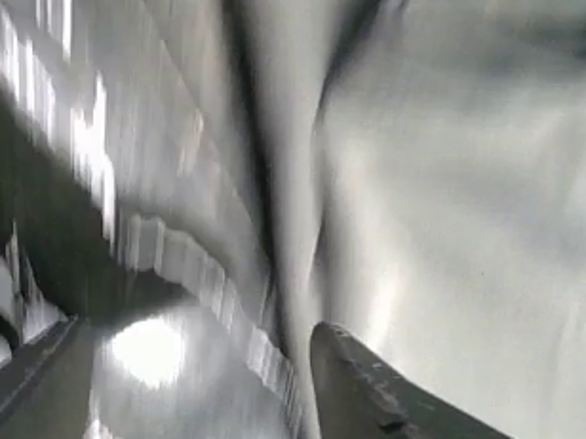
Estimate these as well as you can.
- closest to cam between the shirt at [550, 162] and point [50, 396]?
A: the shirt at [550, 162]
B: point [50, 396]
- B
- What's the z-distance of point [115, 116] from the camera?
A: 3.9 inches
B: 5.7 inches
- B
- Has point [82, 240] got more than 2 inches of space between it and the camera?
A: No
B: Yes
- B
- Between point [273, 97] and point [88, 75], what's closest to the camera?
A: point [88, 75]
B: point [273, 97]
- A
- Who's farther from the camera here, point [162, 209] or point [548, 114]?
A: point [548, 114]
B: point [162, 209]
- A
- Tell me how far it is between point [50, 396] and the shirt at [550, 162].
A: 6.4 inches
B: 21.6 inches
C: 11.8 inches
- A
